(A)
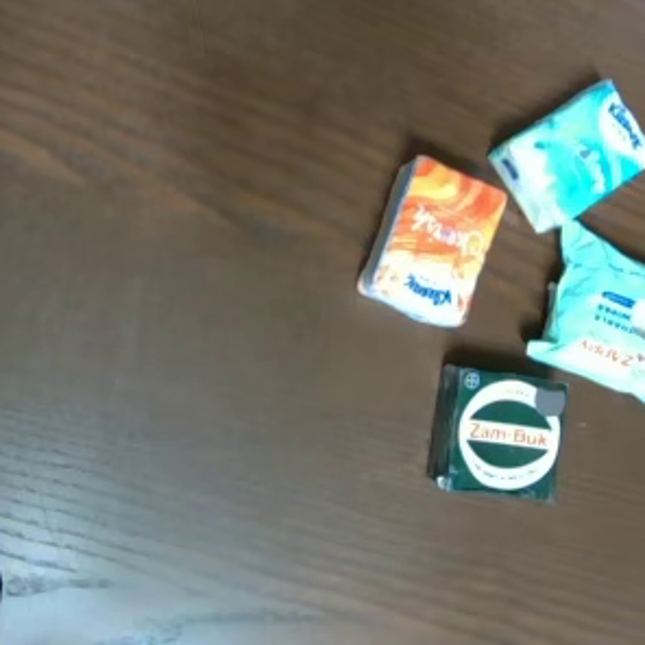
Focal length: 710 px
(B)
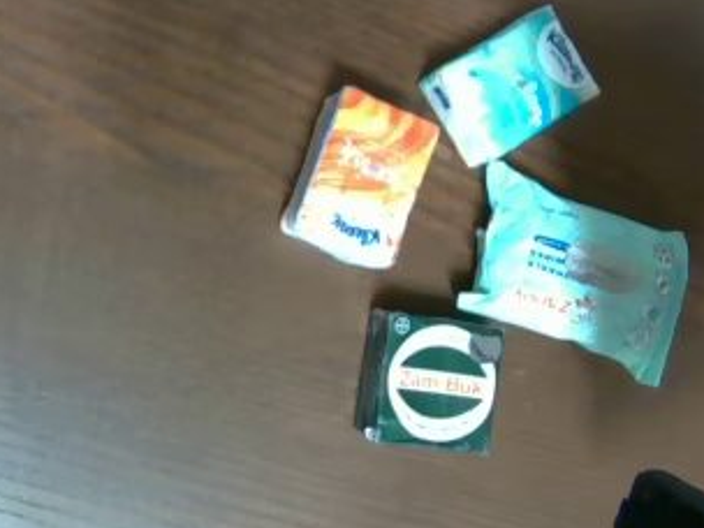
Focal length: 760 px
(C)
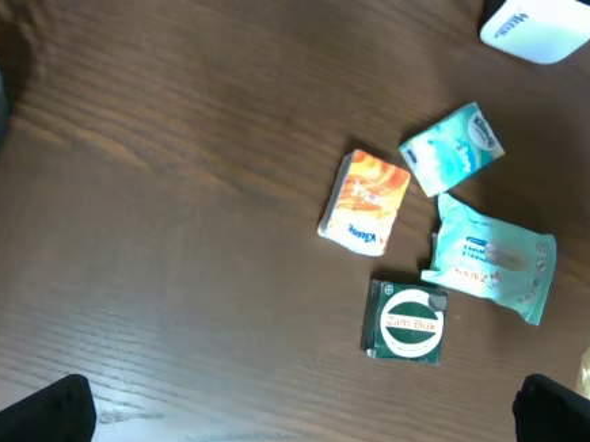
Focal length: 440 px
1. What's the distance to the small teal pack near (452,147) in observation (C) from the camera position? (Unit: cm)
36.8 centimeters.
